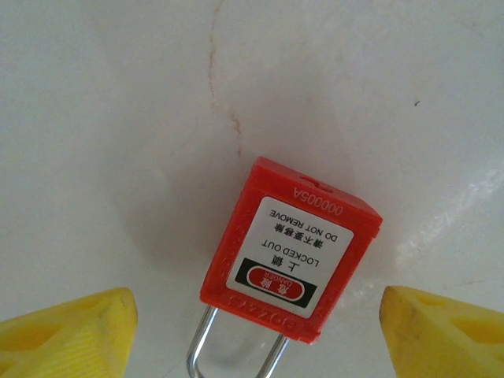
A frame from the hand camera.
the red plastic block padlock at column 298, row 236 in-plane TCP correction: right by 0.4 inches and up by 0.9 inches
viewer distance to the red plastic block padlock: 3.3 inches
